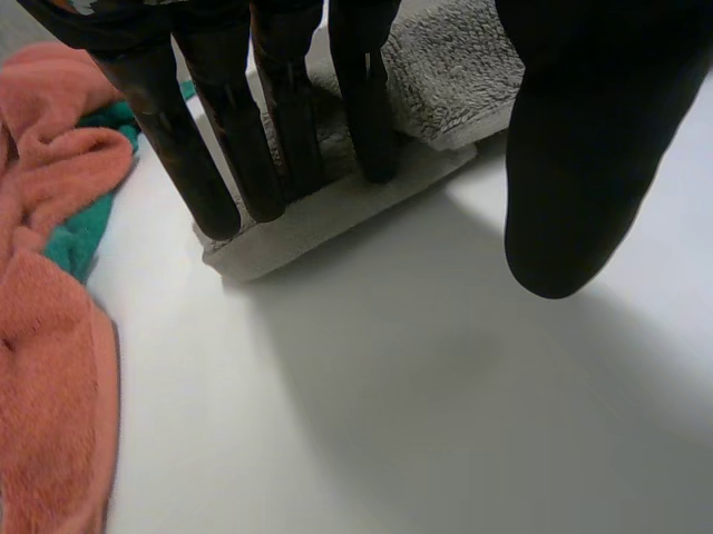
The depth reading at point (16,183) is 15 inches.
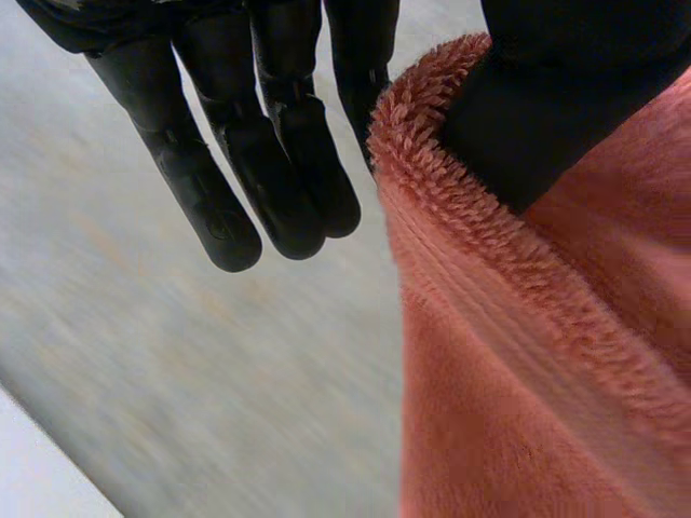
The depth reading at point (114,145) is 24 inches.
